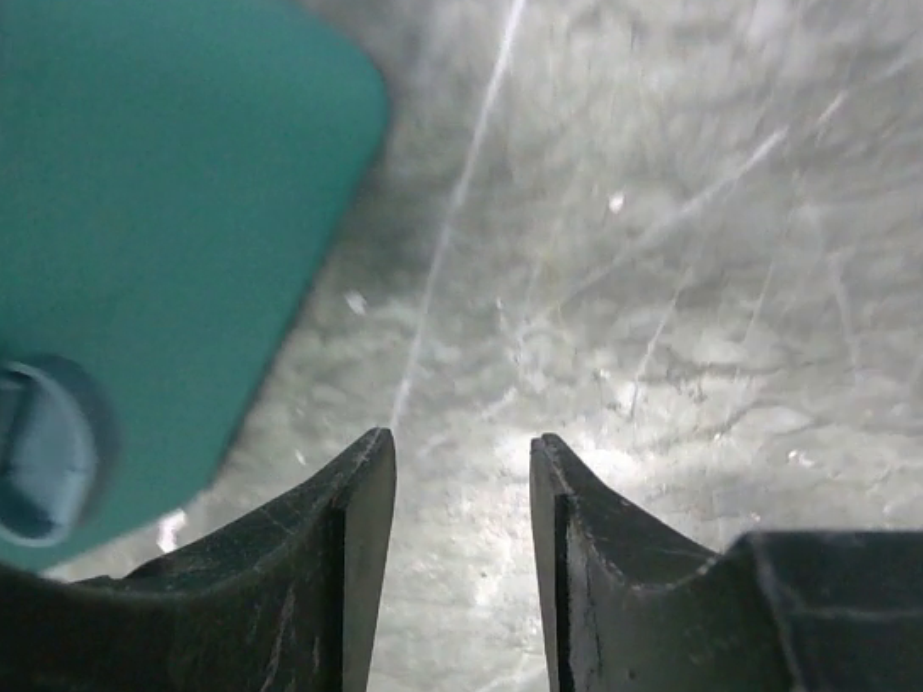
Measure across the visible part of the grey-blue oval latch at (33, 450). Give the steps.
True span ≈ 4.3 cm
Edge pixels: (17, 362), (51, 542)
Apparent span = √((51 - 17)² + (542 - 362)²) = 183 px
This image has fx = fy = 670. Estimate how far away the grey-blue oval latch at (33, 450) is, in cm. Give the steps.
Depth = focal length × true span / apparent span = 670 × 4.3 / 183 = 15.7 cm
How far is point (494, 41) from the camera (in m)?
0.199
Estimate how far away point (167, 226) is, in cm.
16.4
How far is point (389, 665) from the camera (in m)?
0.258
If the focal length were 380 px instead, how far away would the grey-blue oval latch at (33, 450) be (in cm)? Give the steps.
Depth = focal length × true span / apparent span = 380 × 4.3 / 183 = 8.9 cm
